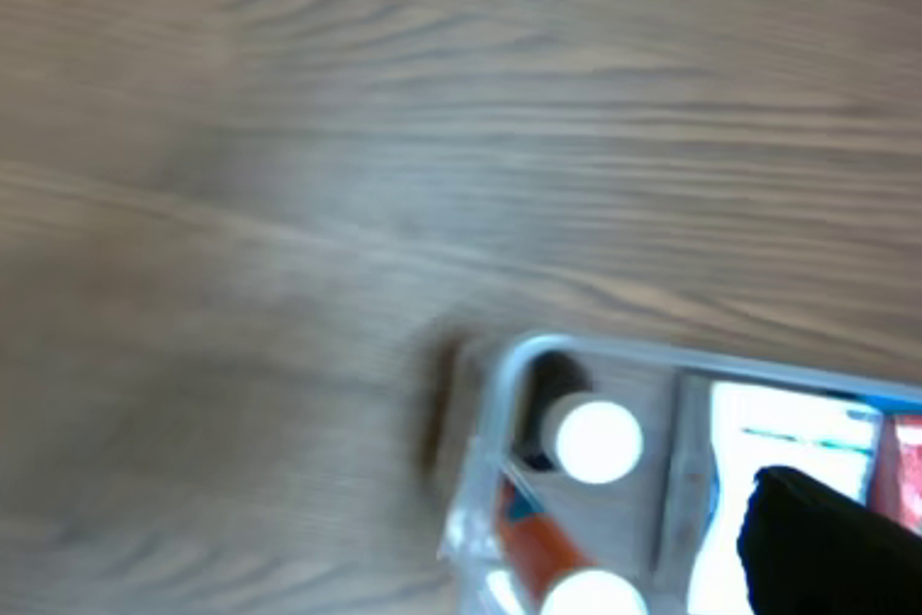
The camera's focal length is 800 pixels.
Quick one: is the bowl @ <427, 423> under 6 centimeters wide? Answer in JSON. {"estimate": null}
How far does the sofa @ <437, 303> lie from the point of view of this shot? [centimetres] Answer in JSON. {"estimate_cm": null}
